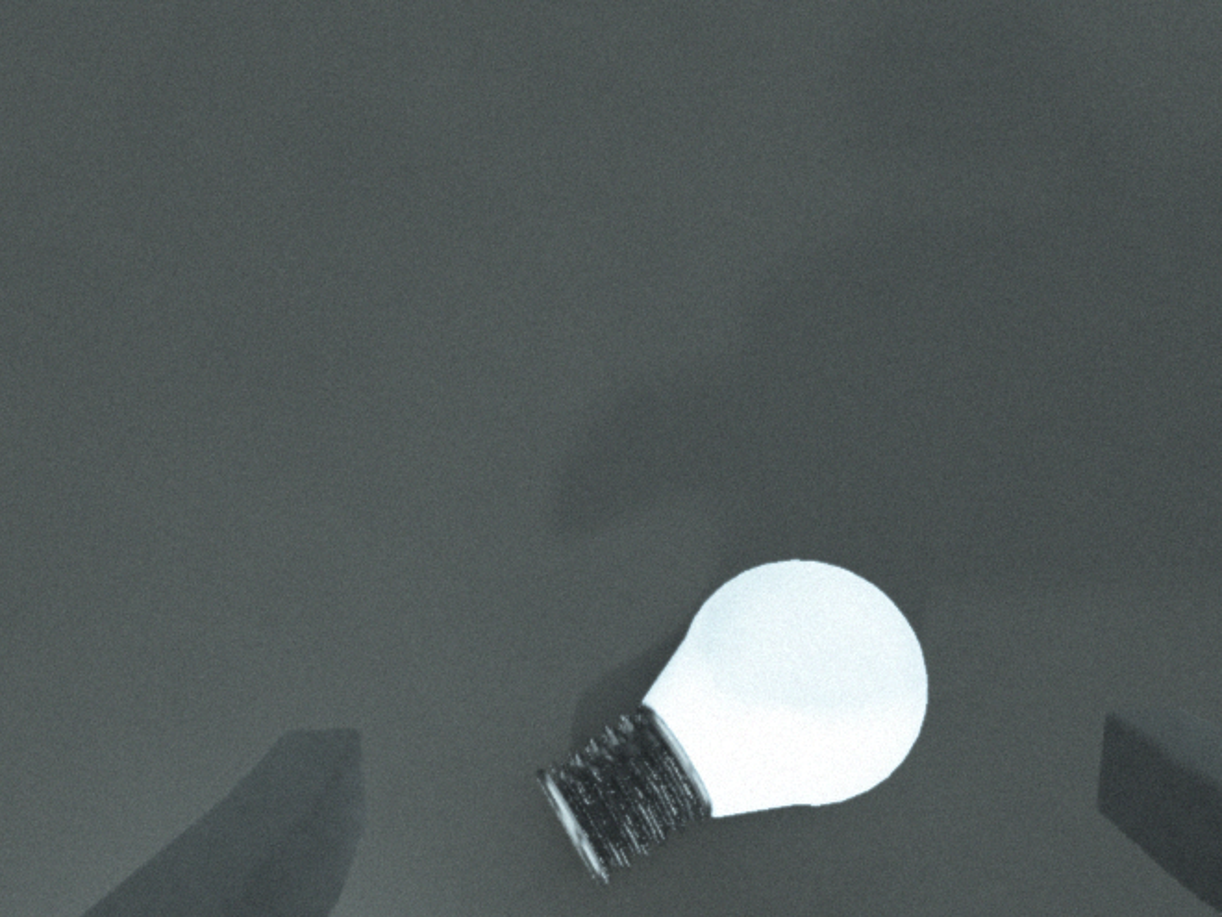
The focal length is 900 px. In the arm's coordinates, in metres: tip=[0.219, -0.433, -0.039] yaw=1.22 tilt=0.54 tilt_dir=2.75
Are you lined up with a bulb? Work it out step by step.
Bulb: at (752, 714)
Where the gripper would land: (668, 791)
Offset right in the picture ≈ 0.014 m
Offset up in the picture ≈ 0.013 m
Picture right, in the arm's axes = (cos(yaw), sin(yaw)) = (cos(1.22), sin(1.22)) = (0.344, 0.939)
Picture up, in the arm's axes = (-sin(yaw), cos(yaw)) = (-0.939, 0.344)
Move = offset right · picture right + offset up · picture up = 0.014 · (0.344, 0.939) + 0.013 · (-0.939, 0.344) = (-0.007, 0.018) m
New position = tip + move = (0.219, -0.433) + (-0.007, 0.018) = (0.212, -0.415) m
Distance to move = √((-0.007)² + 0.018²) = 0.019 m
Lined up (within 0.02 m)? 0.019 < 0.02, so yes
